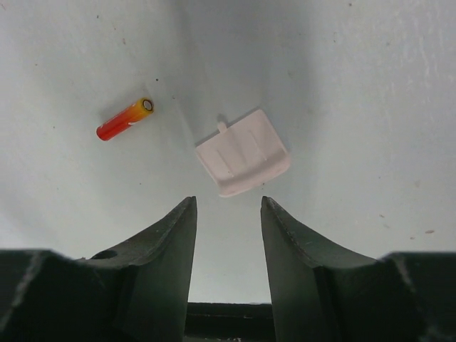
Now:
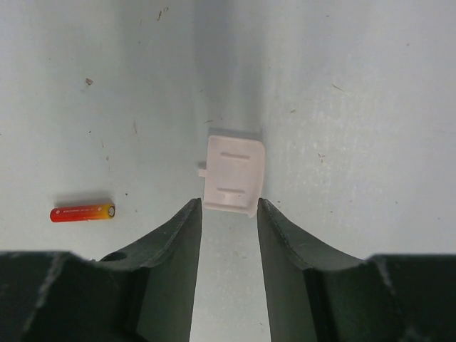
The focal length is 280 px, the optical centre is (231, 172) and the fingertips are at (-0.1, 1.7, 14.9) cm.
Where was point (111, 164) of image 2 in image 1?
[130, 47]
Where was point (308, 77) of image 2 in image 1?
out of view
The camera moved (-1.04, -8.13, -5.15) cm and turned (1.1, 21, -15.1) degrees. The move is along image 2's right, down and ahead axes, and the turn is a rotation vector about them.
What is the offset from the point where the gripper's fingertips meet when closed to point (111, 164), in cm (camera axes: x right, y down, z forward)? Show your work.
Same point in image 1: (130, 47)
Lens distortion: small
Without the rotation = (130, 47) rotated by (-1.1, -21, 15.1) degrees = (40, -13)
Parallax in y = -13 - 164 = -177 px
Pixels from centre = -13 - 172 = -185 px
Depth = (focal length * move down - pixels from centre * move ahead) / parallax = (280 * (-8.13) - (-185) * (-5.15)) / (-177) = (-2276.4 - 952.75) / (-177) = -3229.15 / (-177) = 18.2 cm
Right of the camera = (x - centre x) * depth / focal length = (111 - 231) * 18.2 / 280 = -7.8 cm
Down from the camera = (y - centre y) * depth / focal length = (164 - 172) * 18.2 / 280 = -0.5 cm
From the fingertips = (right, down, depth) - fingertips = (-7.8, -0.5, 18.2) - (-0.1, 1.7, 14.9) = (-7.7, -2.2, 3.3) cm
Is that point where the fingertips would close? no
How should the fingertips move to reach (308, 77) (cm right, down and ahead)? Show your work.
Same point in image 1: out of view, so can't triangulate
Depth: about 15.1 cm
Right of the camera = (x - centre x) * depth / focal length = (308 - 231) * 15.1 / 280 = 4.2 cm
Down from the camera = (y - centre y) * depth / focal length = (77 - 172) * 15.1 / 280 = -5.1 cm
From the fingertips = (right, down, depth) - fingertips = (4.2, -5.1, 15.1) - (-0.1, 1.7, 14.9) = (4.3, -6.8, 0.2) cm
Is that point where the fingertips would close? no
